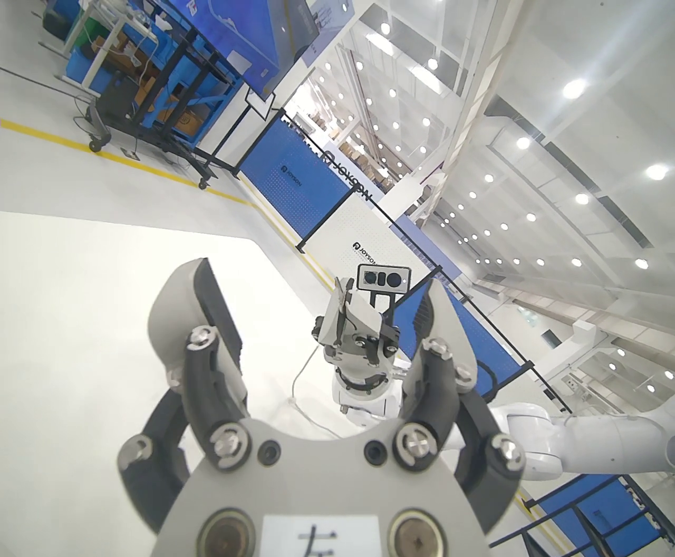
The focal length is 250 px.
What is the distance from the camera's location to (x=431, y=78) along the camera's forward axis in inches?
156.08

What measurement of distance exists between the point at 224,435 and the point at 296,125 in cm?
365.5

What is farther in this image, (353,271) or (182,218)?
(353,271)

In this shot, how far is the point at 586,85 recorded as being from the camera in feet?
7.612

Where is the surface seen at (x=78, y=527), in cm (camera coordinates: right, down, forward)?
(-18.4, 18.4, 15.7)

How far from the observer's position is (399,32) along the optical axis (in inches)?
146.79

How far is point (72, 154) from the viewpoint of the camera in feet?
4.373

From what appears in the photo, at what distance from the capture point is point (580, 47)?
6.852ft

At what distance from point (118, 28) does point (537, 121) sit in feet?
15.548

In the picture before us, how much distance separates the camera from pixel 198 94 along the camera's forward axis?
225.7cm

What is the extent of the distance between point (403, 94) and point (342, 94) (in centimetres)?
146.4

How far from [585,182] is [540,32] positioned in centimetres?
207.0

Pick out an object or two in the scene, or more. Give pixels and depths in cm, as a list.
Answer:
- hall ceiling [527, 80]: 282.3 cm

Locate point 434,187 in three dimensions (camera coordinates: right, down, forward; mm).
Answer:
(2427, -2059, 5637)

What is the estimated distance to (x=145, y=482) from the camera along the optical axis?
6.3 cm

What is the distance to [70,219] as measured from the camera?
1.047 ft

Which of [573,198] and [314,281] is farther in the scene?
[573,198]

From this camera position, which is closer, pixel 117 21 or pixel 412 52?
pixel 117 21
